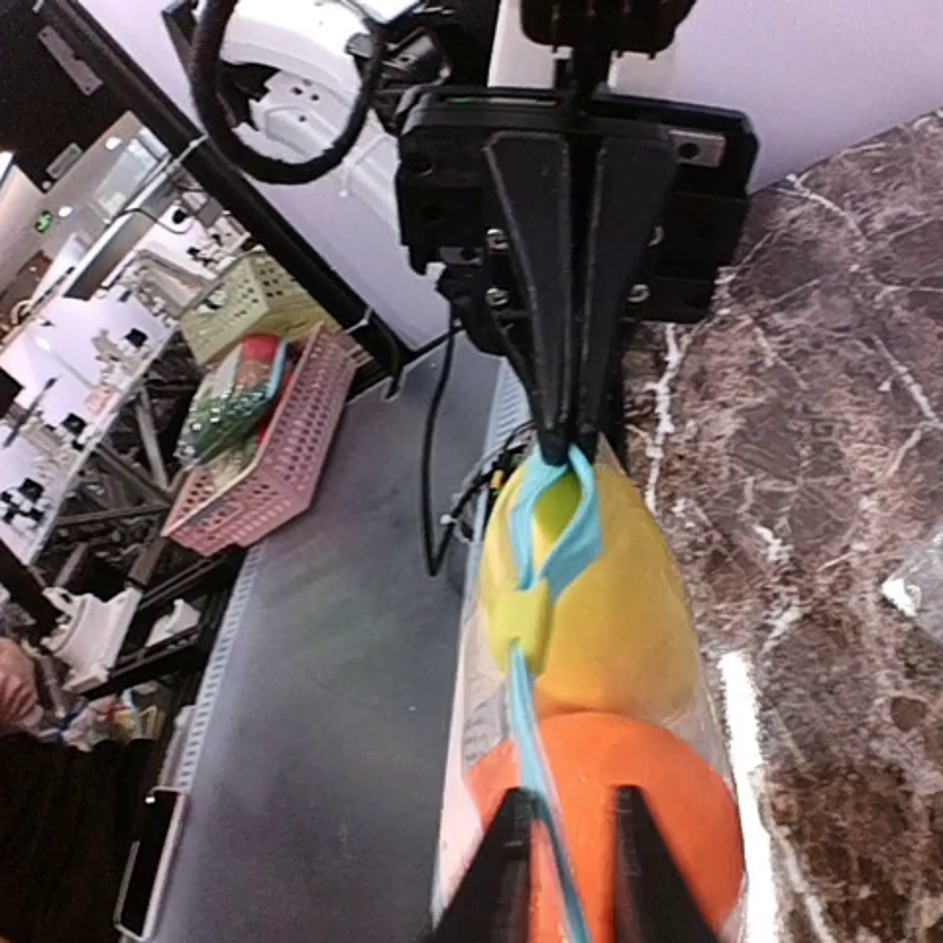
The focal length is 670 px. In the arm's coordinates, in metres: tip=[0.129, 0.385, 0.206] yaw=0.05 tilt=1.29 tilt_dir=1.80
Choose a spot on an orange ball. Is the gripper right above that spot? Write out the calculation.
Orange ball: at (596, 751)
Spot straight below the gripper: (573, 814)
Error right in the image ~ 0.000 m
Error up in the image ~ 0.013 m
Image right, in the arm's axes = (cos(yaw), sin(yaw)) = (cos(0.05), sin(0.05)) = (0.999, 0.050)
Image up, in the arm's axes = (-sin(yaw), cos(yaw)) = (-0.050, 0.999)
Move = error right * image right + error up * image up = 0.000 * (0.999, 0.050) + 0.013 * (-0.050, 0.999) = (-0.001, 0.013) m
Goal = tip + move = (0.129, 0.385) + (-0.001, 0.013) = (0.128, 0.398) m
Distance to move = sqrt((-0.001)**2 + 0.013**2) = 0.013 m
Lined up (within 0.02 m)? 0.013 < 0.02, so yes
